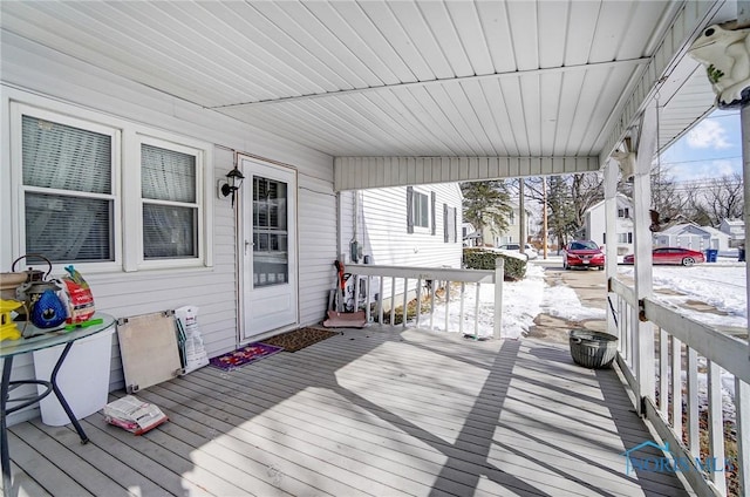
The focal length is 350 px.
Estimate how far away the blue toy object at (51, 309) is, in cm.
187.3
